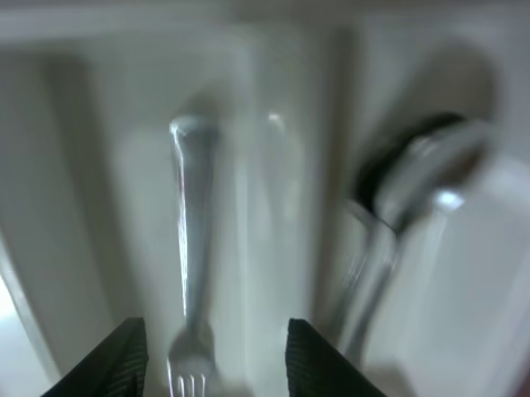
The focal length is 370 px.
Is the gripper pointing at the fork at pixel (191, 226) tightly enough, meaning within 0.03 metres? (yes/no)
Yes
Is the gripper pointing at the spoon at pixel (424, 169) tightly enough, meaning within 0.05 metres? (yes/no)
No
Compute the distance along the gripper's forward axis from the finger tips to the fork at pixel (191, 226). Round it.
3 inches
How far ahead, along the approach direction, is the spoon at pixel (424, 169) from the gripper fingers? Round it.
3 inches
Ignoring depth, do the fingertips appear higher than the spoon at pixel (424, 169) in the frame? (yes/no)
No
